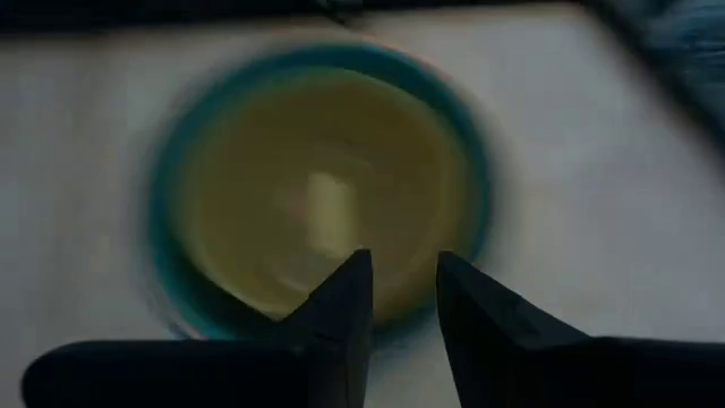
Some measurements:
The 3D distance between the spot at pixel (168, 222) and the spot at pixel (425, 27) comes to 354 millimetres.
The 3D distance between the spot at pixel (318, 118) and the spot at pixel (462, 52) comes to 260 millimetres.
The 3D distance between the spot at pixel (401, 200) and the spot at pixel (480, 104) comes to 210 millimetres.
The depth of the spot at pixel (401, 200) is 179 millimetres.
